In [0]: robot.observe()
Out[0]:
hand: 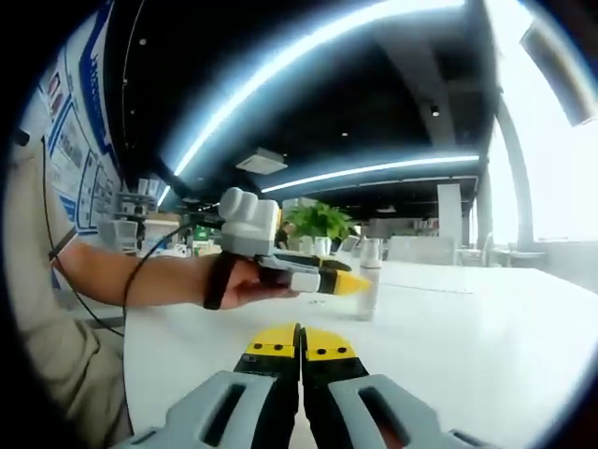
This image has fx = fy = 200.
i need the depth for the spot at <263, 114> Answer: Estimated at 2.651 m.
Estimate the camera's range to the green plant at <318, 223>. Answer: Depth: 0.982 m.
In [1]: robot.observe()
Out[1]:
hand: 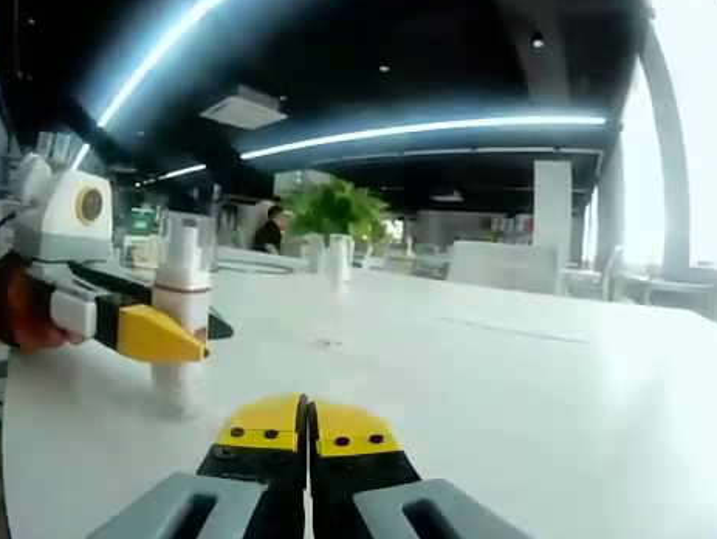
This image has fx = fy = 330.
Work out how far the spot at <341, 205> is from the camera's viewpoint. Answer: Roughly 0.960 m.
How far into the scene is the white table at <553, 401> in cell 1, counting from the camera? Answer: Roughly 0.228 m from the viewpoint.
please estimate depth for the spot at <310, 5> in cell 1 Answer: The spot at <310, 5> in cell 1 sits about 2.008 m away.
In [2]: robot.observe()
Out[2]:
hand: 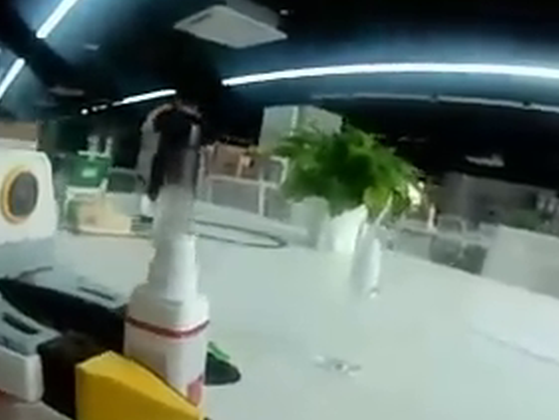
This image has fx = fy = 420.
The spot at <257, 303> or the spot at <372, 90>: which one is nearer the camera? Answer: The spot at <257, 303>, by the look of it.
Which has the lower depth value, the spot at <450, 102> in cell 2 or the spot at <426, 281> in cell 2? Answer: The spot at <426, 281> in cell 2 is nearer.
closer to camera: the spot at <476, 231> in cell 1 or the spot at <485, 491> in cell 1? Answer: The nearer one is the spot at <485, 491> in cell 1.
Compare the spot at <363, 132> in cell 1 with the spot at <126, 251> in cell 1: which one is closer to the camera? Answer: The spot at <126, 251> in cell 1 is closest.
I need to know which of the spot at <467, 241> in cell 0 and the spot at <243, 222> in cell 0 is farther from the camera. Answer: The spot at <467, 241> in cell 0, by depth.
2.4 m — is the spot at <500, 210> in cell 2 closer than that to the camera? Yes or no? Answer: No
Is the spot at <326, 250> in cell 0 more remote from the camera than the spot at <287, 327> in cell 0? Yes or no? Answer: Yes
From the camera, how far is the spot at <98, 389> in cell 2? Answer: I'd say 0.131 m.
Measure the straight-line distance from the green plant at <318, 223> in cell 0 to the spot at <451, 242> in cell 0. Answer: My estimate is 0.798 m.
